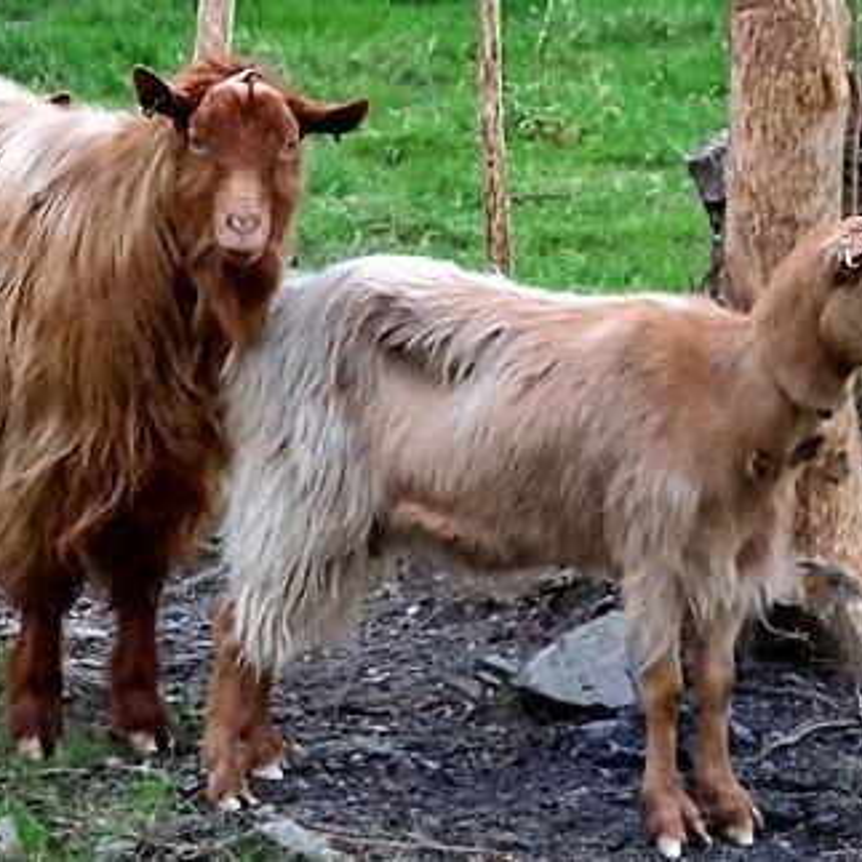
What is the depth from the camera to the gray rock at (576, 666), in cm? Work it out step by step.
Edges: (517, 678), (633, 678)
Real size across the view ≈ 30.5 cm
Size in the image = 633 - 517 = 116 px
Focal length ≈ 2980 px
Depth = focal length × real size / size in the image = 2980 × 30.5 / 116 = 783.5 cm
